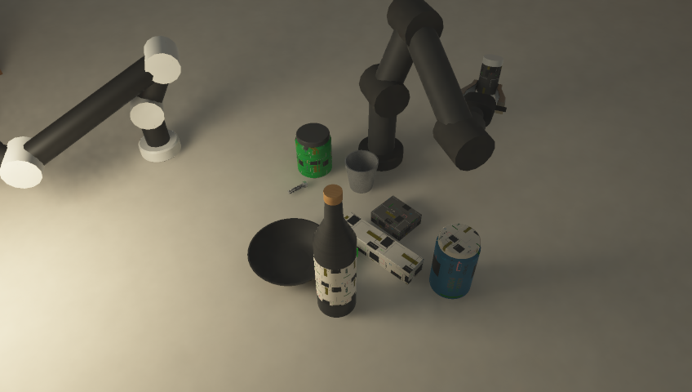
Give me the range from the camera to the jar at column 313, row 150.
=> The camera is 119 cm from the jar at column 313, row 150.
What's the z-distance of the bottle at column 490, row 74 from the camera?
=> Around 123 cm.
the depth at the surface at column 245, row 46?
=> Roughly 171 cm from the viewpoint.
Distance from the jar at column 313, row 150 to the bottle at column 490, row 74?
=> Straight line: 46 cm.
